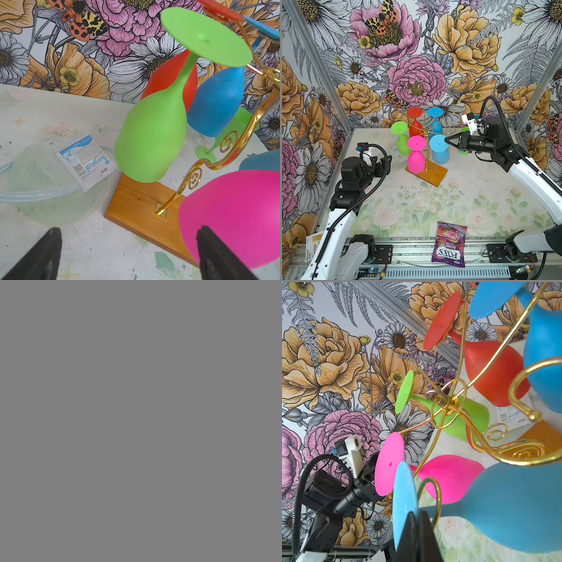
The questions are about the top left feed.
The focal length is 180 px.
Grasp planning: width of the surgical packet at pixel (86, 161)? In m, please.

0.092 meters

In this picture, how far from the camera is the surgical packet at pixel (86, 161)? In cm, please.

42.0 centimeters

